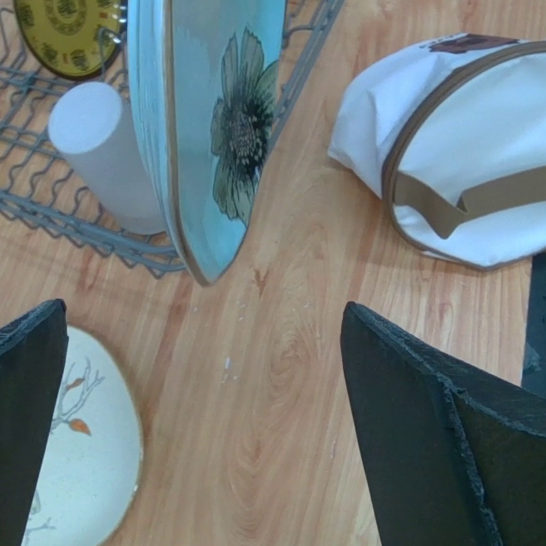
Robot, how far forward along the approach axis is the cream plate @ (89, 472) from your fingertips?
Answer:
2.1 inches.
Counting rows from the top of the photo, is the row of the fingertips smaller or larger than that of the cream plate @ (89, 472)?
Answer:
Smaller.
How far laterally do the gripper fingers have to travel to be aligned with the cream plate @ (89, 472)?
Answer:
Left 3.5 inches.
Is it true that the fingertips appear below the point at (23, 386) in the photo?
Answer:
No.
